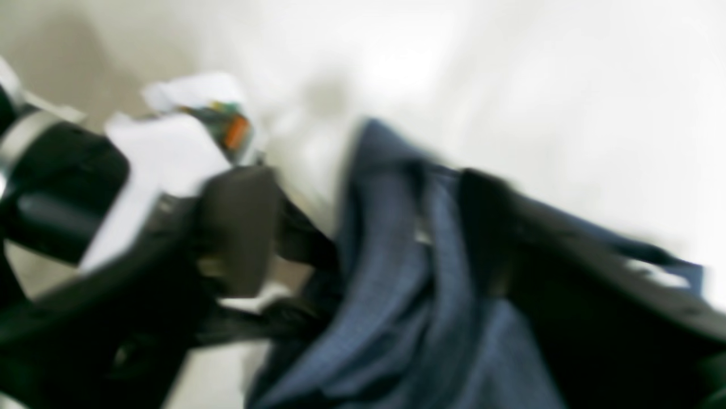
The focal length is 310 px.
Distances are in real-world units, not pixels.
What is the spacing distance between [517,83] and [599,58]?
0.205 ft

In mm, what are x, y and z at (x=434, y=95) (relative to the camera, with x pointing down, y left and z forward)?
(-84, -54, 238)

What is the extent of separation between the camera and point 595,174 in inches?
8.91

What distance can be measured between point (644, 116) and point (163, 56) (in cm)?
37.5

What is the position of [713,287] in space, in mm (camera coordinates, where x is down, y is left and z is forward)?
(58, -248, 215)

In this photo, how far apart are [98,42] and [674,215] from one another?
0.47 meters

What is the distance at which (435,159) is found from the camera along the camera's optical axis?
23.3cm

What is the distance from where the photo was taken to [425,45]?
0.24 metres

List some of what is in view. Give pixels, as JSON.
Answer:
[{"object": "t-shirt", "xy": [391, 283]}]

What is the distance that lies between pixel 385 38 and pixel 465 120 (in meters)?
0.09

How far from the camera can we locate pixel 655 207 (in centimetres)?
22.2

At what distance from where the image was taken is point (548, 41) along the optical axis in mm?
233

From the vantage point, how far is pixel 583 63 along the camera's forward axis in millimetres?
231

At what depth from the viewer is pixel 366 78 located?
24.2cm

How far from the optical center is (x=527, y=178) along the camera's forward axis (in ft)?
0.75
